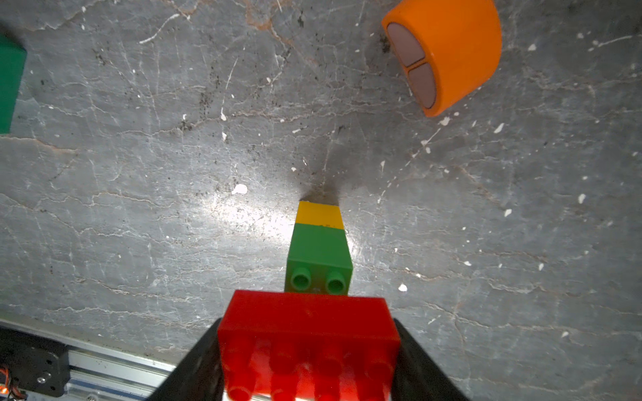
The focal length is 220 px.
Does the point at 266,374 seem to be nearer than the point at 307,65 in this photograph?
Yes

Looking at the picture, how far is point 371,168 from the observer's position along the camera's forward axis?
0.550 ft

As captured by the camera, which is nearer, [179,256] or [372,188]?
[372,188]

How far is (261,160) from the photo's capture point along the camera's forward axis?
0.169 m

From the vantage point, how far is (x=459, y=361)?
224mm

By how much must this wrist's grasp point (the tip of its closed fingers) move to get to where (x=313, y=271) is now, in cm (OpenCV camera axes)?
(0.1, -1.8, 1.7)

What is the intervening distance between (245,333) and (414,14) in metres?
0.155

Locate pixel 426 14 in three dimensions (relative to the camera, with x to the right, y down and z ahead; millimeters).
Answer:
(58, -86, 111)

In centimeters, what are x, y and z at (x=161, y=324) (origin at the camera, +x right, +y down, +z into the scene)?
(-14.8, 11.6, 22.6)

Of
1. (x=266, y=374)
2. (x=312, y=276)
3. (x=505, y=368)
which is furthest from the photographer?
(x=505, y=368)

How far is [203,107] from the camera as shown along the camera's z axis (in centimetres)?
15.9

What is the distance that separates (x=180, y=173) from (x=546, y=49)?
25.9 cm

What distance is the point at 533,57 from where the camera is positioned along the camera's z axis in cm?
14.1

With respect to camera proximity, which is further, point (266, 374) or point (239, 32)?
point (239, 32)

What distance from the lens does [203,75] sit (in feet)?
0.501

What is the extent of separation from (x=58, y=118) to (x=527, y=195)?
0.353 m

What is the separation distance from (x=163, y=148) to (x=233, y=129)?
0.057 m

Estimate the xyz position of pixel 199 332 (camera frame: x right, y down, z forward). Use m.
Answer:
(-0.111, 0.124, 0.227)

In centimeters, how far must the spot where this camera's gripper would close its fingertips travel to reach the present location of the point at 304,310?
1.4

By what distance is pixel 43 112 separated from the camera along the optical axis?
16.5 centimetres

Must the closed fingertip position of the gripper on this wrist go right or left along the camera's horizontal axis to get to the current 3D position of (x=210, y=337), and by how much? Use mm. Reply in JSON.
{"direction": "left", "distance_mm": 37}

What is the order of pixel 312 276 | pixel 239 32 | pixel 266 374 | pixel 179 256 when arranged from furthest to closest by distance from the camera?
1. pixel 179 256
2. pixel 239 32
3. pixel 312 276
4. pixel 266 374

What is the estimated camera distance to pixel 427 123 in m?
0.156

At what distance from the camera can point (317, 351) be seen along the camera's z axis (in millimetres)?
78

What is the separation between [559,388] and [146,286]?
42.1 cm

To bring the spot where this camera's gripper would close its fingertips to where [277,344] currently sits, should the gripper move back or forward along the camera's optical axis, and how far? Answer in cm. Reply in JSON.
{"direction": "back", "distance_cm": 1.7}

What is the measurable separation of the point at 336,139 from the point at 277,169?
1.91 inches
